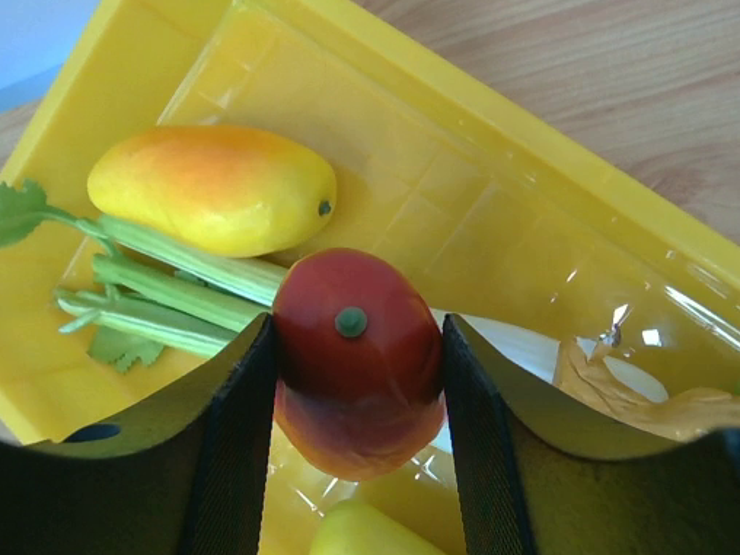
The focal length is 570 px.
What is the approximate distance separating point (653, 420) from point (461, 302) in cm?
10.7

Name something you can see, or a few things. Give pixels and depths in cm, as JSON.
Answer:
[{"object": "red-orange fruit", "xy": [357, 369], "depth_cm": 12.8}, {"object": "orange-yellow fruit", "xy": [213, 188], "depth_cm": 23.9}, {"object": "tray", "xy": [126, 85], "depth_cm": 27.7}]

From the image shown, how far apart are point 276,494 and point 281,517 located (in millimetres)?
12

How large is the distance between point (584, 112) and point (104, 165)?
22.2 centimetres

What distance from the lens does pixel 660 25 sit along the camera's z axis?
0.243 metres

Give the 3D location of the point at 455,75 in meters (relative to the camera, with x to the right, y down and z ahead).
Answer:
(0.031, -0.074, 0.204)

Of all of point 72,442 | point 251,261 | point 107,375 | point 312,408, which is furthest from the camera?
point 107,375

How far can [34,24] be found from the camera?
0.314m

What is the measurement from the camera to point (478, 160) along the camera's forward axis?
261mm

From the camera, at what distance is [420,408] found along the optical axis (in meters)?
0.135

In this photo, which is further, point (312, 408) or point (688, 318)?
point (688, 318)

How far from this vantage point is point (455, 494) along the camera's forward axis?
262 millimetres

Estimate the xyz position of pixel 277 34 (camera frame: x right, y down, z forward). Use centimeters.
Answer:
(-4.9, -12.8, 29.2)

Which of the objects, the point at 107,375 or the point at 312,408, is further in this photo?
the point at 107,375

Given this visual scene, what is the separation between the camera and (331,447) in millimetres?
137

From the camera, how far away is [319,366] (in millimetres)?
130

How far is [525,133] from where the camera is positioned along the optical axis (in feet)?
0.644

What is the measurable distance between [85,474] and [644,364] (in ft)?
0.786
